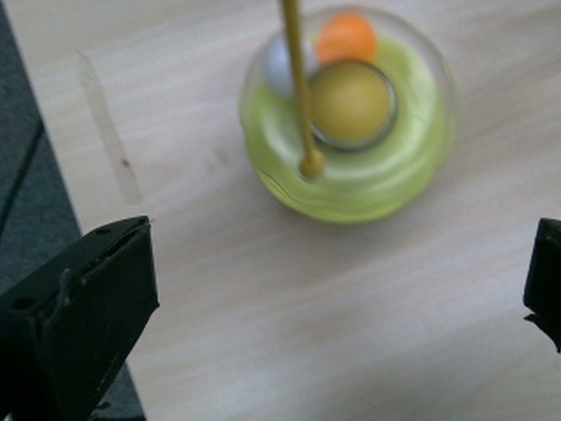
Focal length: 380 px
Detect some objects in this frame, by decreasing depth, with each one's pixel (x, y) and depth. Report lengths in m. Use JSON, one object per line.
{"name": "orange ball", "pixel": [349, 35], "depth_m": 0.154}
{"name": "white ball", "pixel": [277, 72], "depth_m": 0.149}
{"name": "green bowl", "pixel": [372, 183], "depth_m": 0.148}
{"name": "yellow ball", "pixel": [353, 104], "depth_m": 0.141}

